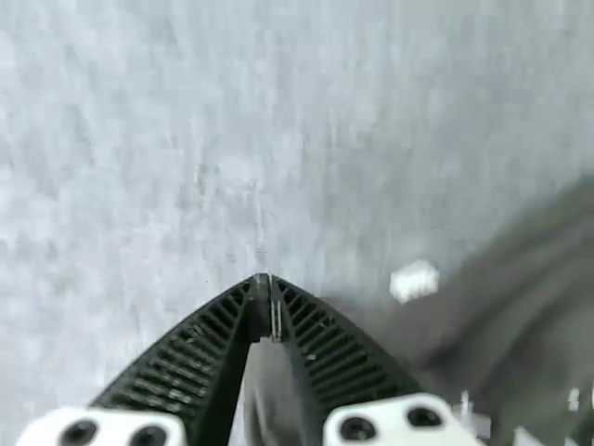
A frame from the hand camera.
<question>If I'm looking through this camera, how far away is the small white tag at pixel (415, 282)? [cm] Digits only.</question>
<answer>17.8</answer>
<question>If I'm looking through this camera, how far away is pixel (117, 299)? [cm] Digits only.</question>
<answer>17.7</answer>
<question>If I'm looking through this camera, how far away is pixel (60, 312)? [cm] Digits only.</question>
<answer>17.7</answer>
